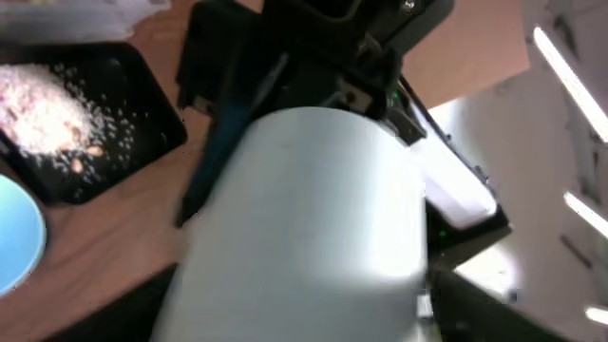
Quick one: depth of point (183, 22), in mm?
Its depth is about 765 mm.
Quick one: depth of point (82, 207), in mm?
Its depth is about 383 mm.
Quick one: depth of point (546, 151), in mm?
Its depth is about 2438 mm.
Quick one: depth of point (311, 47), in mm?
Its depth is about 141 mm.
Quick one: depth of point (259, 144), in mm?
Its depth is about 94 mm.
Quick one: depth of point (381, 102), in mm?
Its depth is about 158 mm.
